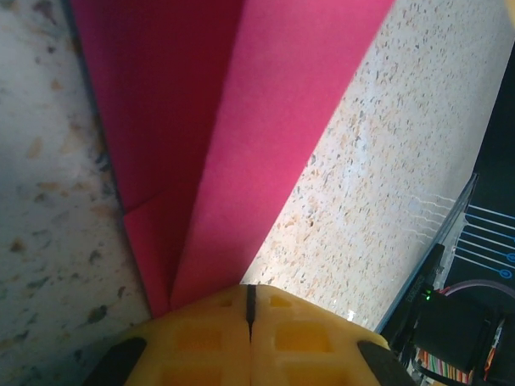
Prompt: Based on the hand-eye camera, up or down to aim at the paper near x=229, y=106? Reply in plain English.
Response: Needs to go up.

Prompt: What is the lateral distance, with direction, from the gripper tips to the paper near x=229, y=106? Reply in plain English.
Response: Estimate: 0.3 centimetres to the left.

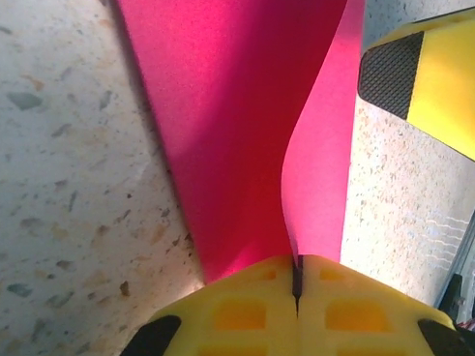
Prompt: Based on the hand-eye camera, up or down to aim at the sheet near x=236, y=72? Reply in plain English.
Response: Needs to go up.

Prompt: What is the lateral distance, with direction, from the gripper tips to the sheet near x=236, y=72? Reply in plain English.
Response: Estimate: 1.6 centimetres to the left.

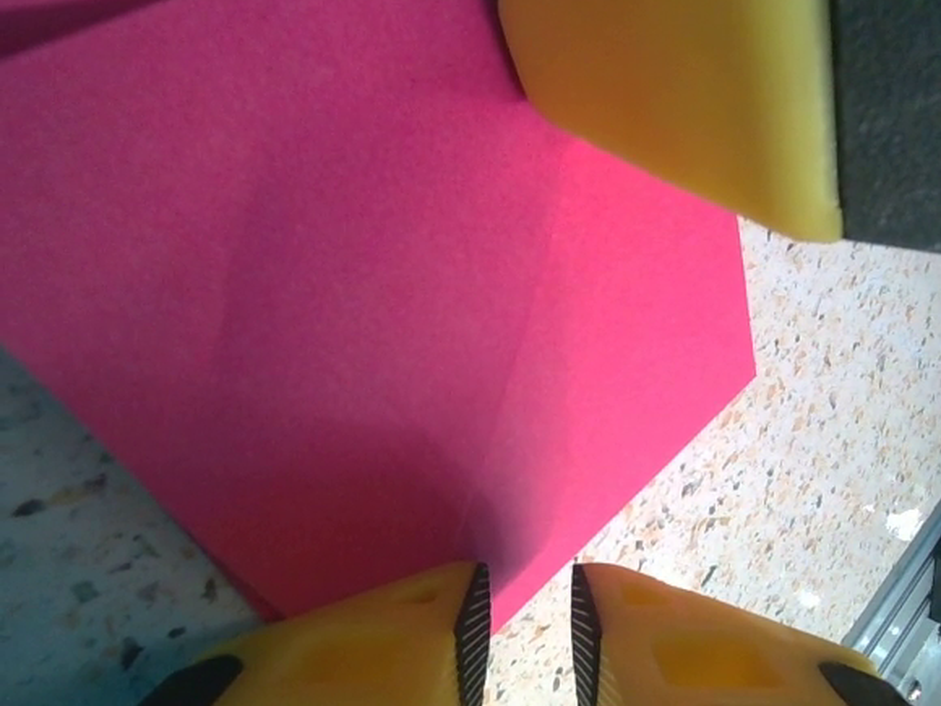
Prompt: Based on the hand-eye camera, up or down to aim at the aluminium rail near x=889, y=628? Reply in plain English.
Response: Needs to go down.

Prompt: What is the lateral distance, with direction, from the gripper tips to the aluminium rail near x=889, y=628? Reply in plain English.
Response: Estimate: 14.5 centimetres to the right.

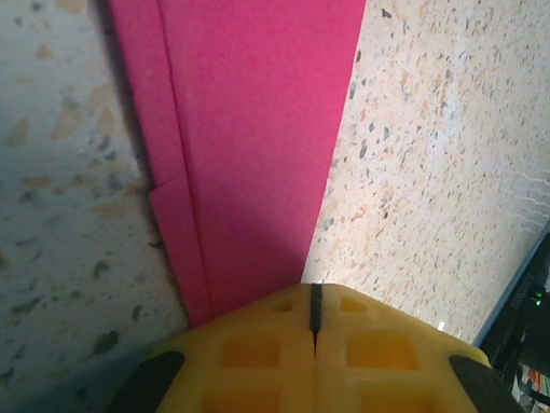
Prompt: Based on the hand-eye camera, up or down to aim at the sheet near x=257, y=57? Reply in plain English.
Response: Needs to go up.

Prompt: What is the lateral distance, with direction, from the gripper tips to the sheet near x=257, y=57? Reply in plain English.
Response: Estimate: 0.9 centimetres to the left.

